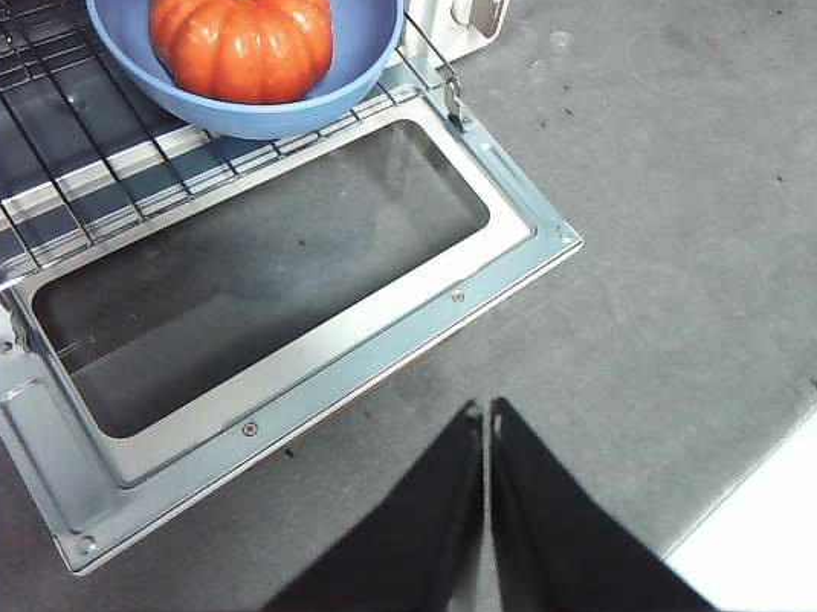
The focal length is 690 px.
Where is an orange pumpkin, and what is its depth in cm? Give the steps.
Location: (240, 12)
Edge pixels: (150, 21), (330, 21)
Apparent size = 330 − 150 = 180 px
True size ≈ 7.7 cm
Depth = focal length × true size ÷ apparent size = 690 × 7.7 ÷ 180 = 29.5 cm
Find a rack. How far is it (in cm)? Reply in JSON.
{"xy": [90, 161], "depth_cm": 38.0}
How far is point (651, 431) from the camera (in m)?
0.405
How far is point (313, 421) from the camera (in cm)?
32.5
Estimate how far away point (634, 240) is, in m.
0.466
